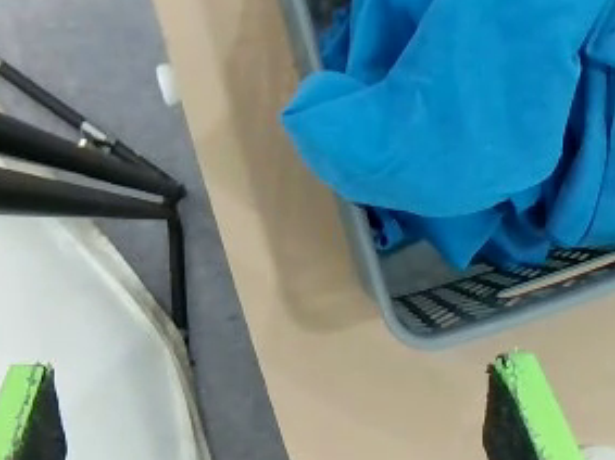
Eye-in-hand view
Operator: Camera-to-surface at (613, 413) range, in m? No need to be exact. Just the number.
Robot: 0.5
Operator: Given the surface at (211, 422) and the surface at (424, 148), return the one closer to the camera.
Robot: surface at (424, 148)
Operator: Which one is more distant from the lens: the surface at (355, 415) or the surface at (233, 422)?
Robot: surface at (233, 422)
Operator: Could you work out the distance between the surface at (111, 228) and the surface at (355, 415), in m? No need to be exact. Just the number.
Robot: 0.9
